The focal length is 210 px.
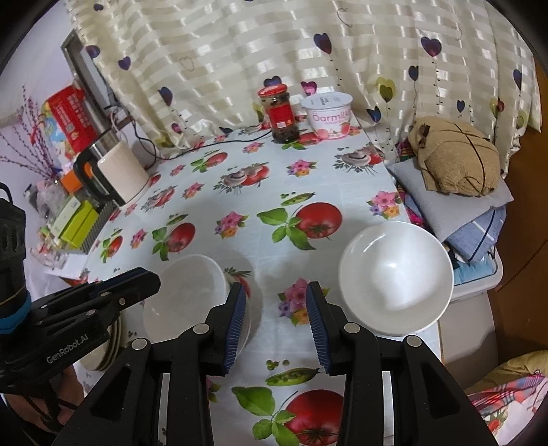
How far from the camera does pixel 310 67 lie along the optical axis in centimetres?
41.4

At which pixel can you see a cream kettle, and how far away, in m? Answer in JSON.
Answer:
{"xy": [116, 172], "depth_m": 0.456}

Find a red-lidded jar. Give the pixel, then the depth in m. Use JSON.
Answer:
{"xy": [279, 113], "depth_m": 0.400}

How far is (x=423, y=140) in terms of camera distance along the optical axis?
0.397m

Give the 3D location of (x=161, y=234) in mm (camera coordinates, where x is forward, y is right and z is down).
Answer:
(385, -225, 3)

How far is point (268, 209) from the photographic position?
13.28 inches

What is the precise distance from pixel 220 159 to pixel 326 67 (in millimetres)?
375

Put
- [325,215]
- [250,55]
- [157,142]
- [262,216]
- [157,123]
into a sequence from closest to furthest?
[325,215]
[262,216]
[250,55]
[157,123]
[157,142]

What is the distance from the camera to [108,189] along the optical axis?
0.463 metres

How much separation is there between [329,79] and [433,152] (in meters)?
0.326

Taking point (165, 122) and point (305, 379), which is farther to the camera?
point (165, 122)

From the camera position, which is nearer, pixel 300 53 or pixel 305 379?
pixel 305 379

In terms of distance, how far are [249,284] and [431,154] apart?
50.9cm

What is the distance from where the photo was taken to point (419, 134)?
1.395 feet

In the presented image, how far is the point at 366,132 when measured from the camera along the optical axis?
49.1 centimetres

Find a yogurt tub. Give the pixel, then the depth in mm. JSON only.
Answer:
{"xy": [331, 115], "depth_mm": 368}

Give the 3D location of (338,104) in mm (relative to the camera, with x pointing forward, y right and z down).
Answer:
(358, 132, -263)

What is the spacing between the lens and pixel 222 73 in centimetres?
43.3

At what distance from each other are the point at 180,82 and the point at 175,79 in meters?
0.017

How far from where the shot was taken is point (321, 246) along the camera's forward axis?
0.266 metres
